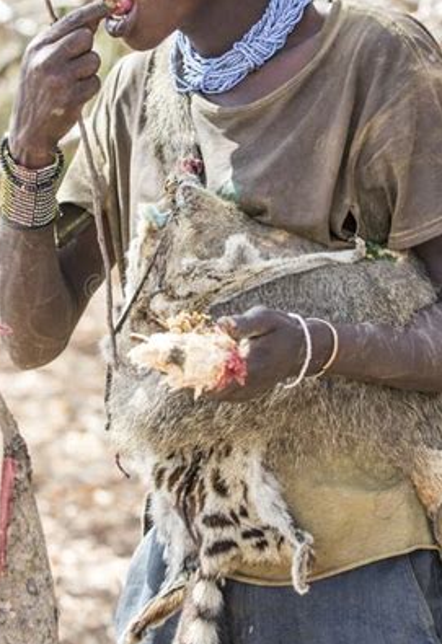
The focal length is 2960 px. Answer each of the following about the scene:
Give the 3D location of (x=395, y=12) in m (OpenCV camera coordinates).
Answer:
(0.25, -0.44, 4.18)

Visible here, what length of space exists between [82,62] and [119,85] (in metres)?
0.66

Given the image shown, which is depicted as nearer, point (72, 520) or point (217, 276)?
point (217, 276)

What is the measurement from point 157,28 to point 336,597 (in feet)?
2.72

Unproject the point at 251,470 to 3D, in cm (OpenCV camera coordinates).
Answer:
(4, 21, 411)

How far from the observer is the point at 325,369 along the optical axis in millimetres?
3769

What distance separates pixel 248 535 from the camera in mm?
4103

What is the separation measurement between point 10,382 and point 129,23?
1196cm

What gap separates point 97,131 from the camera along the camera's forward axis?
478 cm

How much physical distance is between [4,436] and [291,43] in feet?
2.54

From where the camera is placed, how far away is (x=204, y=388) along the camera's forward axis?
11.7 ft

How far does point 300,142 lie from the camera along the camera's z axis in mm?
4106

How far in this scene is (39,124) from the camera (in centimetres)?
409

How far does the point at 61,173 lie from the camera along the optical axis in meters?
4.34

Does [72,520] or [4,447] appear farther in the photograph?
[72,520]

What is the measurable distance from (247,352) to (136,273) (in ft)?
2.59

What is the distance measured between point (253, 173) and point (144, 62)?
54 centimetres

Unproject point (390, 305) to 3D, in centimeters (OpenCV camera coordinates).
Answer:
(23, -2, 409)

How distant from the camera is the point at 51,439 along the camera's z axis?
14381mm

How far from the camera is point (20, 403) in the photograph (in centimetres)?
1532
